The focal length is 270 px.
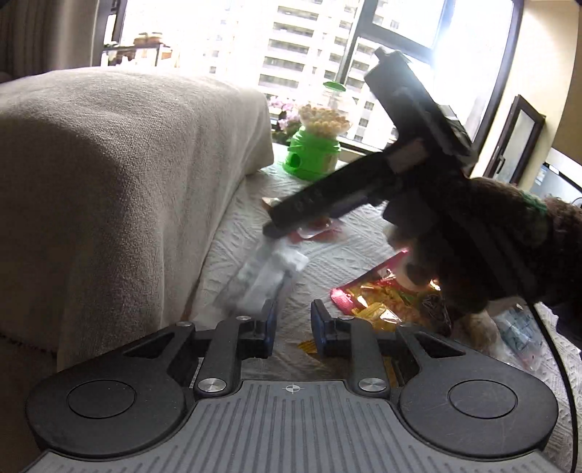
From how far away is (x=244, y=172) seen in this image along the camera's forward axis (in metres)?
0.316

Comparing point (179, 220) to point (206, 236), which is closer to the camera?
point (179, 220)

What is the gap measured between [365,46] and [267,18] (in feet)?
2.618

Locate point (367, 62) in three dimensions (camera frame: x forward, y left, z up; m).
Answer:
(1.763, -0.599, 1.390)

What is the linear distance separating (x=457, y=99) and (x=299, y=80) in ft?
4.599

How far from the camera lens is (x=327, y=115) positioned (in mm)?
363

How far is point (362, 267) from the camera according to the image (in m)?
0.259

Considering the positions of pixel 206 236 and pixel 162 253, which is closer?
pixel 162 253

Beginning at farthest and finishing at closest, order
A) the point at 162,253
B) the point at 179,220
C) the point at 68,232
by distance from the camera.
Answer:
the point at 179,220
the point at 162,253
the point at 68,232

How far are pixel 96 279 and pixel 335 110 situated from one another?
0.372 meters

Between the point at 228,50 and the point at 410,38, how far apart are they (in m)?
1.455

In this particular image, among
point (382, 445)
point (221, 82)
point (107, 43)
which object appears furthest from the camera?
point (107, 43)

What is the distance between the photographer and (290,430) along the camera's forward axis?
0.152 feet

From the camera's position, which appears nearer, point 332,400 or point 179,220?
point 332,400

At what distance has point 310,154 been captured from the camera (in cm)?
38.5

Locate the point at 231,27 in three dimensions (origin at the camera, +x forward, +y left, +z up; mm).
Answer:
(1644, 471, 1685)

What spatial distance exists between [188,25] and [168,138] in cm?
238.9

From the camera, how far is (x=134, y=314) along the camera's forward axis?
0.292ft

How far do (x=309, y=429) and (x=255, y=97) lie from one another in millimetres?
260

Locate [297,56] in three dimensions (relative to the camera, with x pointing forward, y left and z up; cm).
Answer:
(180.5, -5.1, 144.4)

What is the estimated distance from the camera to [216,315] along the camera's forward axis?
0.565 ft

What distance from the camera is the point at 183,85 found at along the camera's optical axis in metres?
0.129

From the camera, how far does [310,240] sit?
27.6 centimetres
